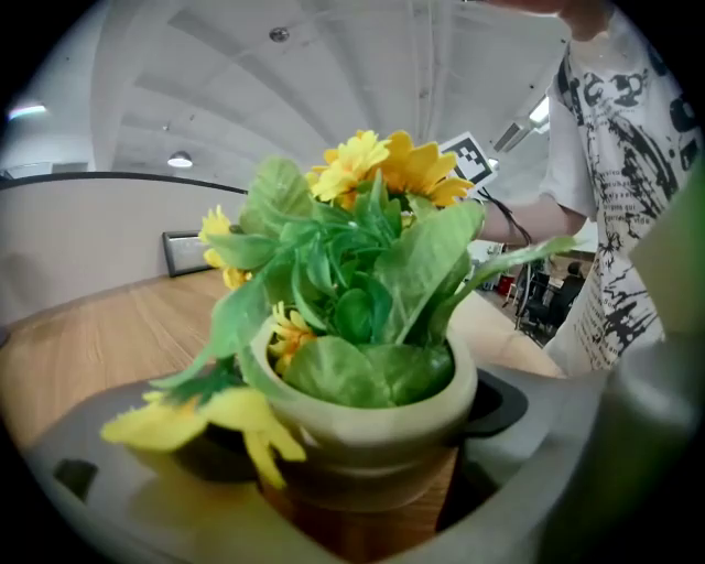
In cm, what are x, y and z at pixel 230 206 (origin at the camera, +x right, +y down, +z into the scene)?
(-38.3, -23.2, 42.8)

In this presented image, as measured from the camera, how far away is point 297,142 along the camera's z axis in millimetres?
3646

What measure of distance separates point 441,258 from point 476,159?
15.6 centimetres

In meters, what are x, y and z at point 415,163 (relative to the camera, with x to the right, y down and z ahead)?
(0.047, -0.086, 0.103)

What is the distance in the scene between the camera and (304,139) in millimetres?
3522

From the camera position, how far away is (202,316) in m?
0.18

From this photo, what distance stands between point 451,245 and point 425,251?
0.01 meters

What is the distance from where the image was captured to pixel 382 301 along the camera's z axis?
0.285 feet

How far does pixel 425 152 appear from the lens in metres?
0.10

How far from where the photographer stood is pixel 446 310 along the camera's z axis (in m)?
0.08

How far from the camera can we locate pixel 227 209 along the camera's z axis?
0.42 meters

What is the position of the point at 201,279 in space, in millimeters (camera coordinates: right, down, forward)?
(-347, -2, 302)

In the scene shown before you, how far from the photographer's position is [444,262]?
0.08 meters

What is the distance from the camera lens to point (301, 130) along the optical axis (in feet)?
10.37
